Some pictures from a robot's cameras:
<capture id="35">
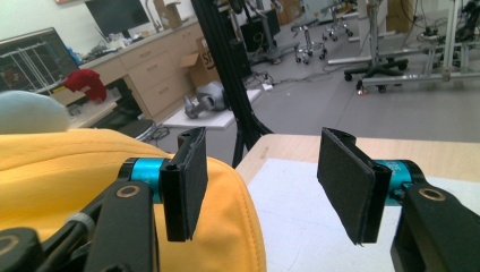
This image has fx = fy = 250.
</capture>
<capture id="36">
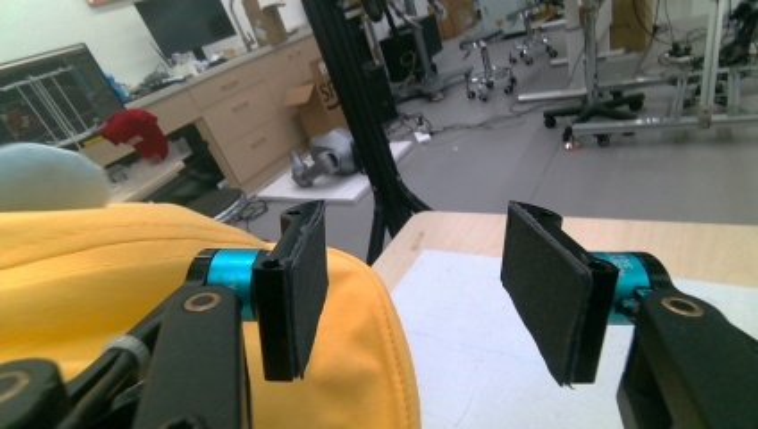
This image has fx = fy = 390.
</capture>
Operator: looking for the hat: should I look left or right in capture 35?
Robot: Left
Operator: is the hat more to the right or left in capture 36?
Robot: Left
